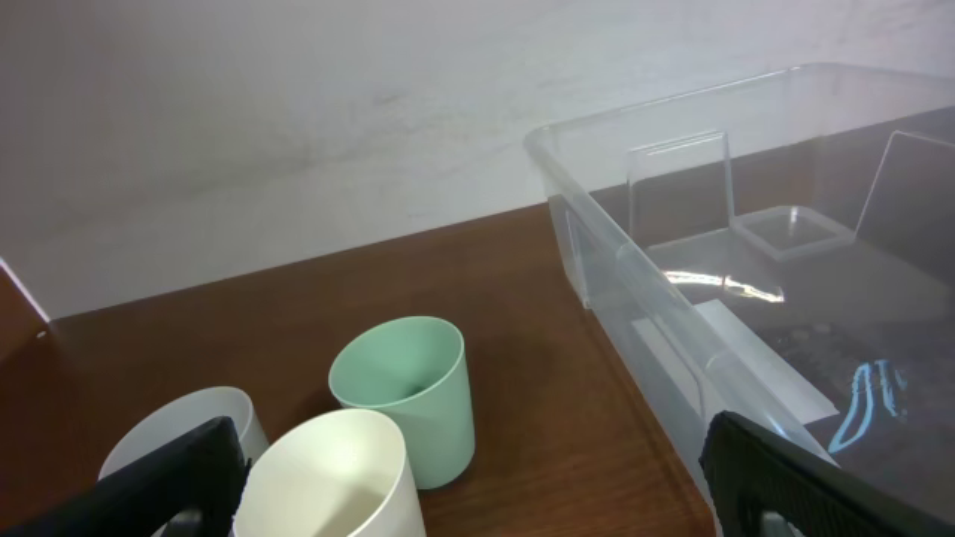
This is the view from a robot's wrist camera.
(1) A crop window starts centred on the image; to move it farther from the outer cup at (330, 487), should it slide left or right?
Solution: right
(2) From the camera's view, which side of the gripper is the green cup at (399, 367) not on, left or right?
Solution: right
